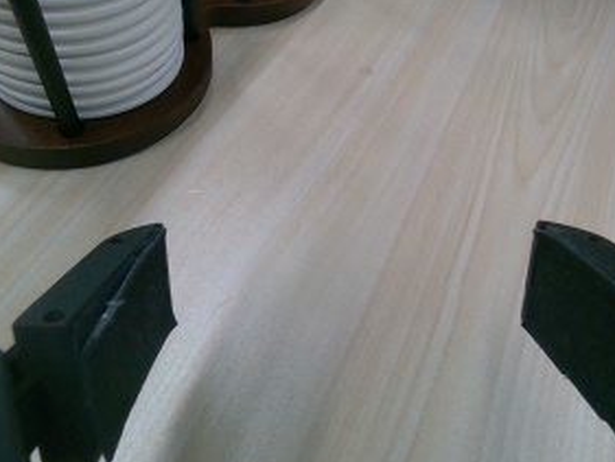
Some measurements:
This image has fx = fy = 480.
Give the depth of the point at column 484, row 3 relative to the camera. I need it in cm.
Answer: Approx. 26cm.
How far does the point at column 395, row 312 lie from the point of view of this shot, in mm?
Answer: Approx. 154mm.
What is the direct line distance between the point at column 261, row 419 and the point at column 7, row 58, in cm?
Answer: Approx. 13cm.
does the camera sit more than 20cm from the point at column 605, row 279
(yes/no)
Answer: No.
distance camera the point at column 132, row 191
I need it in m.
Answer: Approx. 0.16m.
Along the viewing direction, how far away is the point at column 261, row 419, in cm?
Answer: Approx. 13cm.
